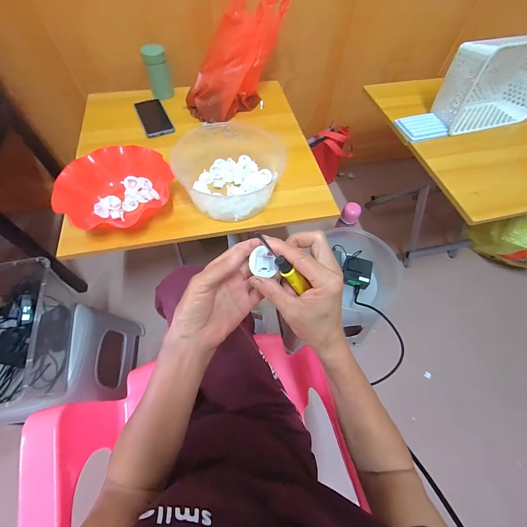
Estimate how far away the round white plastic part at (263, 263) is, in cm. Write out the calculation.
Edges: (262, 244), (262, 278)
Real span across the view ≈ 3.4 cm
Apparent span = 278 - 244 = 34 px
Focal length ≈ 260 px
Depth = focal length · real span / apparent span = 260 · 3.4 / 34 = 26.0 cm
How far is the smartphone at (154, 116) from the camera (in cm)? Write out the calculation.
Edges: (147, 100), (162, 135)
Real span across the view ≈ 10.8 cm
Apparent span = √((162 - 147)² + (135 - 100)²) = 38 px
Depth = focal length · real span / apparent span = 260 · 10.8 / 38 = 73.9 cm
